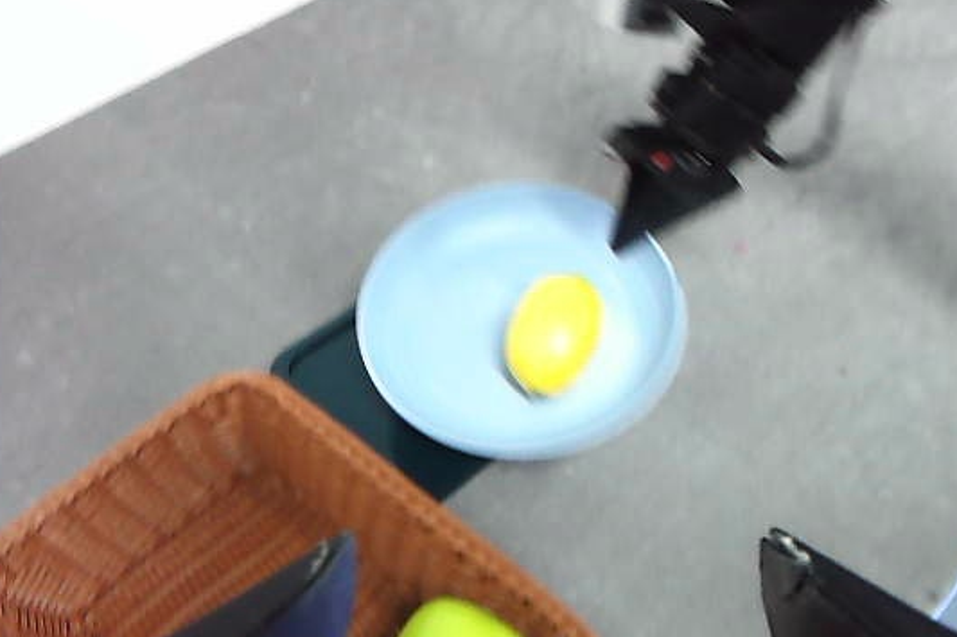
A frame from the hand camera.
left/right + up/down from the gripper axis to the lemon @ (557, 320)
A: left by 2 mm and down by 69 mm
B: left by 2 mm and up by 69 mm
A
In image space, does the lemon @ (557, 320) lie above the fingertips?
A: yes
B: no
A
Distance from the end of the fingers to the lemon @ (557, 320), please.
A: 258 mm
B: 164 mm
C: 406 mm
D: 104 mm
C
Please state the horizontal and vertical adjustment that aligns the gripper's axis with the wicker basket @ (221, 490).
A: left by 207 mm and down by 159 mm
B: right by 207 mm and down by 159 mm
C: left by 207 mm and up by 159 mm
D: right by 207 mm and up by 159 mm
A
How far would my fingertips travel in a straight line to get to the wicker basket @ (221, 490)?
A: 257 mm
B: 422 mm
B
